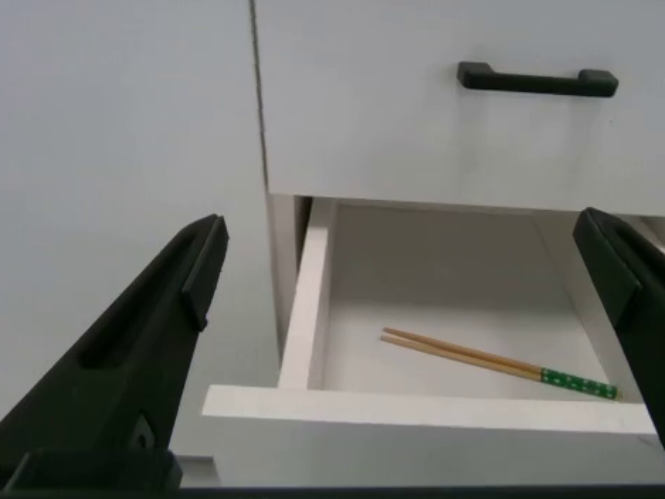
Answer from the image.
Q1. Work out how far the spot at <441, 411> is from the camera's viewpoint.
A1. 228 millimetres

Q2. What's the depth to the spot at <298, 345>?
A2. 301 millimetres

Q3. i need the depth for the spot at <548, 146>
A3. 321 millimetres

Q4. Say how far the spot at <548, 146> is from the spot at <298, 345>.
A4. 224 millimetres

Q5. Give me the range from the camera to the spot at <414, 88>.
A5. 299 millimetres

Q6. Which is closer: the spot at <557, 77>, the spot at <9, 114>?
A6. The spot at <557, 77>

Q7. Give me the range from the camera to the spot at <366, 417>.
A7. 229 millimetres

